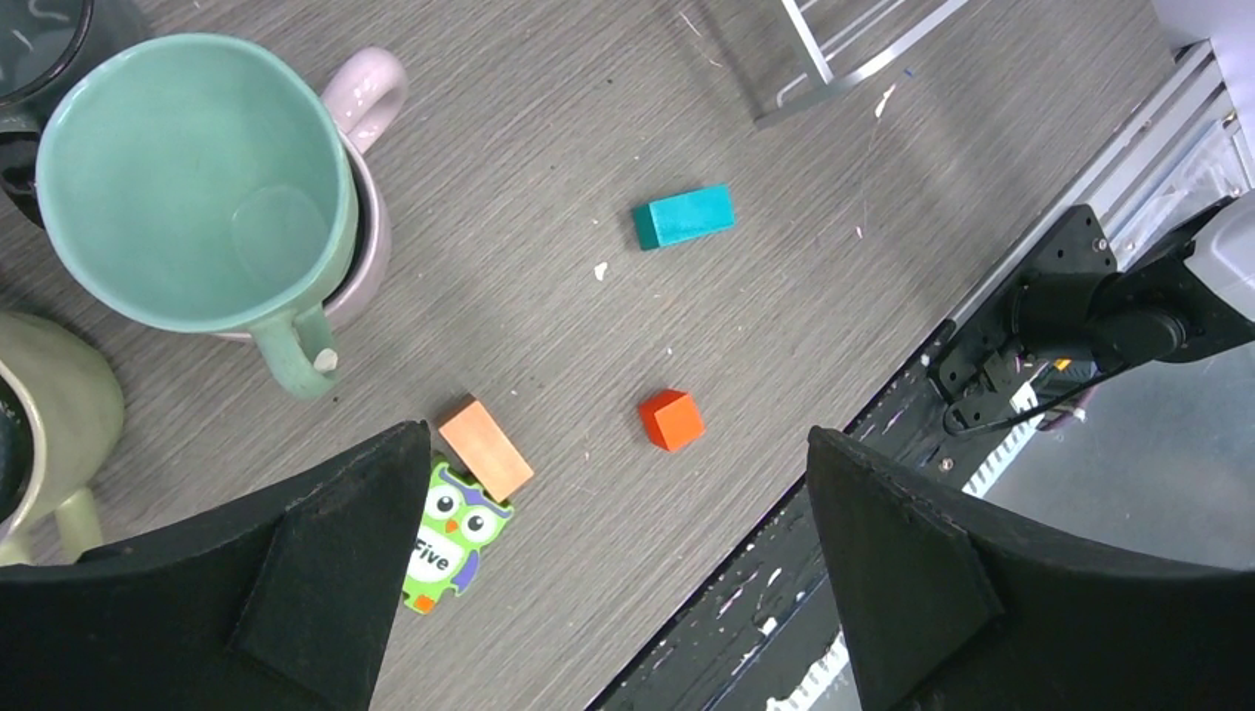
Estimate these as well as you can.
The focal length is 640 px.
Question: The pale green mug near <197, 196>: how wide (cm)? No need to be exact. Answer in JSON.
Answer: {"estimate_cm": 9}

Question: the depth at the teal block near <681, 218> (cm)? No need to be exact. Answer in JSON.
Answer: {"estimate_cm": 35}

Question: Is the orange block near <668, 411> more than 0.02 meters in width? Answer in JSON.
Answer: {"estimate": true}

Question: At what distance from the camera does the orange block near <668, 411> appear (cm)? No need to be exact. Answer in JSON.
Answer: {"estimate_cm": 36}

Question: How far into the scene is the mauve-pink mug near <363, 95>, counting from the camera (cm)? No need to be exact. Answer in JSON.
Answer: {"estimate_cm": 24}

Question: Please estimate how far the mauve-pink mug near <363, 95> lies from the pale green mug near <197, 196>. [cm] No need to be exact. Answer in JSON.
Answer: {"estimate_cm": 7}

